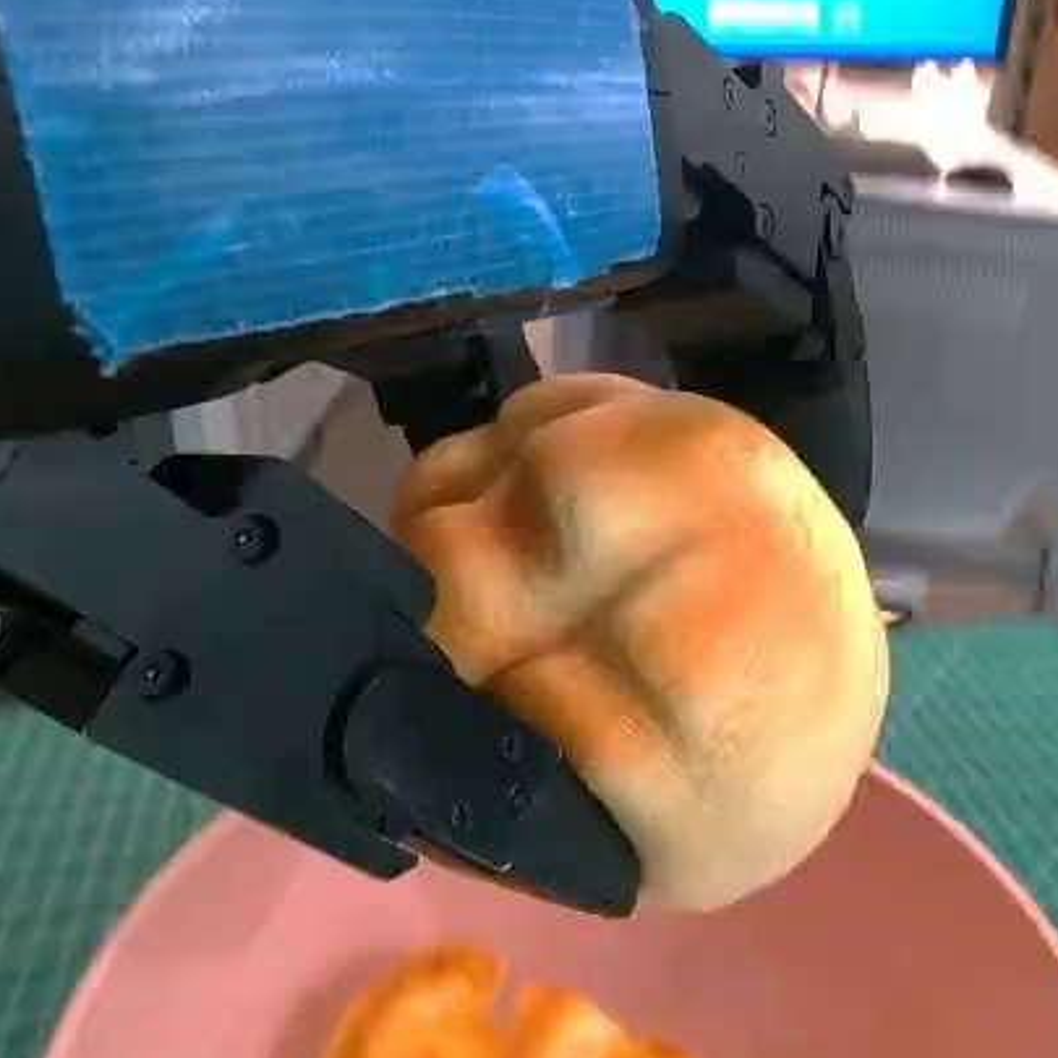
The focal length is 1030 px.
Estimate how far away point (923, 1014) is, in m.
0.242
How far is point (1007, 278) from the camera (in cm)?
94.3
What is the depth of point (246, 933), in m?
0.215
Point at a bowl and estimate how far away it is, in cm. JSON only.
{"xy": [975, 928], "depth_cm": 23.7}
